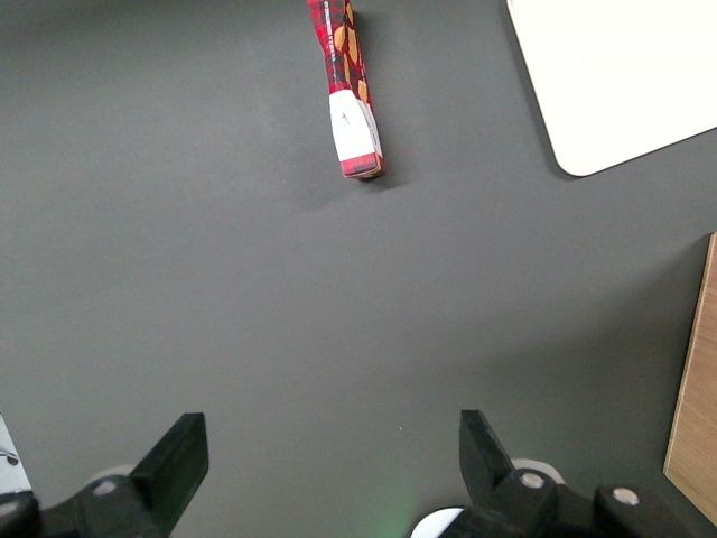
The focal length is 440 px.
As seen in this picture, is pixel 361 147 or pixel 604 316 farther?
pixel 604 316

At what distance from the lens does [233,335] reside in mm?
641

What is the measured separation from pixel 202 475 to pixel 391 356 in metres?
0.490

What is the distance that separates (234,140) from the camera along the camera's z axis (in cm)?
60.0

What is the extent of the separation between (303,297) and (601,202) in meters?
0.422

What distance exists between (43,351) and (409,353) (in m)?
0.567

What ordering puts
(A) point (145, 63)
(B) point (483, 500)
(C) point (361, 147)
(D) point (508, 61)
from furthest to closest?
1. (A) point (145, 63)
2. (D) point (508, 61)
3. (C) point (361, 147)
4. (B) point (483, 500)

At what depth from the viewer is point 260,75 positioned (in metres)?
0.585

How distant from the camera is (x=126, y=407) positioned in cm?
67.4

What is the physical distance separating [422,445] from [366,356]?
0.159 m

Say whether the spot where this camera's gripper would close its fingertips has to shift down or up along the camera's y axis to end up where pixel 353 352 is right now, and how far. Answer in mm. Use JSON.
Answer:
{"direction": "down", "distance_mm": 60}

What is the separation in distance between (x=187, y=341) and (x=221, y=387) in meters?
0.086

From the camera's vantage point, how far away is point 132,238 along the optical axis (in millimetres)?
632

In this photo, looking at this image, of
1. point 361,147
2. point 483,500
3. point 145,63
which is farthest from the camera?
point 145,63

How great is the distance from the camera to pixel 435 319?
611 millimetres

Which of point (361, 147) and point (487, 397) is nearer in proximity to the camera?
point (361, 147)

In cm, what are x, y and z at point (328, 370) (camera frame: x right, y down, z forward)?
(-4.8, 14.0, 63.6)

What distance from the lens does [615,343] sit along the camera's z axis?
594mm

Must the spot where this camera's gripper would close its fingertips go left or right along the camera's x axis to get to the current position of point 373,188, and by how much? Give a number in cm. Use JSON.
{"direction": "right", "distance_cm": 2.8}

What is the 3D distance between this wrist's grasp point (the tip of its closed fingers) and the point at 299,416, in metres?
0.520

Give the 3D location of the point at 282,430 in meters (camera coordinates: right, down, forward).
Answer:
(-0.120, 0.237, 0.658)

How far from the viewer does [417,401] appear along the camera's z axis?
632 mm

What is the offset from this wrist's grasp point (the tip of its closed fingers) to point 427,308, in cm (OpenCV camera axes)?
(10.4, -0.5, 44.6)

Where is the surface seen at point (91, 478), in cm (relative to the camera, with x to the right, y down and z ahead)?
(-43.7, 32.8, 69.7)

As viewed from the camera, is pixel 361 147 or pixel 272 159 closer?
pixel 361 147

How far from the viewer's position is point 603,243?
1.890 ft

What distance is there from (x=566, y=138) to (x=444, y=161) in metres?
0.158
